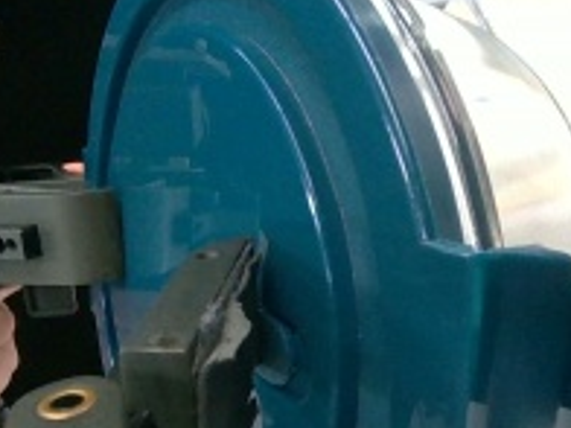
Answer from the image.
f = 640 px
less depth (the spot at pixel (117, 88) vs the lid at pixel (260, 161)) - the lid at pixel (260, 161)
